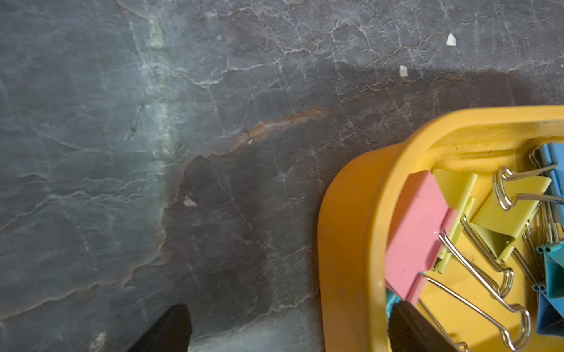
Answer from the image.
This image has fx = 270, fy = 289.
am i right that point (536,8) is further from camera than point (96,292)
True or false?
=> true
How much more distant from the viewpoint is point (381,117) than point (134,18)? Reply in plain English.
=> Around 4.0 centimeters, I think.
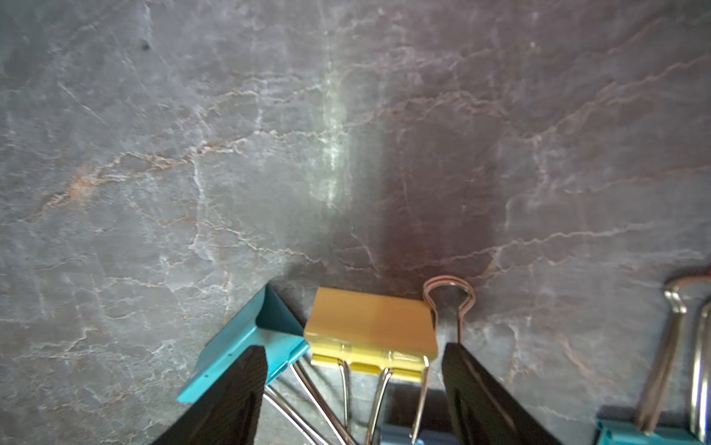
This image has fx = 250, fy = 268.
am i right that point (198,189) is further from camera than point (75,385)
True or false?
=> false
How much more distant from the viewpoint is point (146,357) than point (409,51)? Reply in plain English.
=> Around 3.7 centimeters, I think.
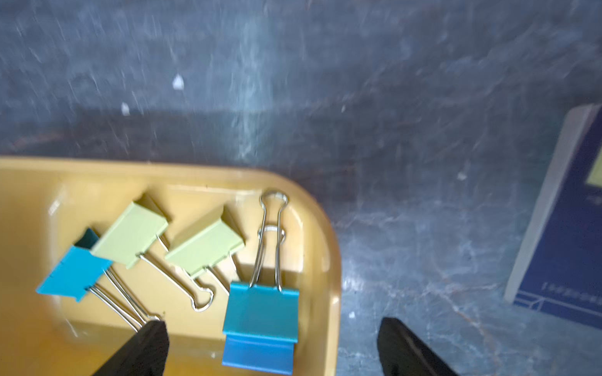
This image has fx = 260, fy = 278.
am i right that point (26,169) is further from camera than point (54,81)
True or false?
=> false
